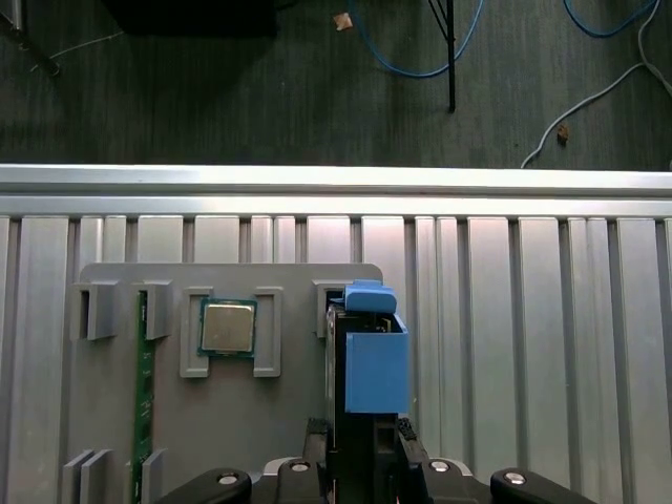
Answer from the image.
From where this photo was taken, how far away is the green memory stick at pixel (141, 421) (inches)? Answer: Roughly 10.1 inches from the viewpoint.
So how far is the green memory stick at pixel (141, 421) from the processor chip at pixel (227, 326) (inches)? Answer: It's about 3.1 inches.
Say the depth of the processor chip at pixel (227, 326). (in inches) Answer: 10.6 inches.
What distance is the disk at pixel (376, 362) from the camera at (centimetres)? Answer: Roughly 12.8 centimetres from the viewpoint.
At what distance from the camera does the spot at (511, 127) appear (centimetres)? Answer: That's 119.8 centimetres.
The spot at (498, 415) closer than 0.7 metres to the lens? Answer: Yes.
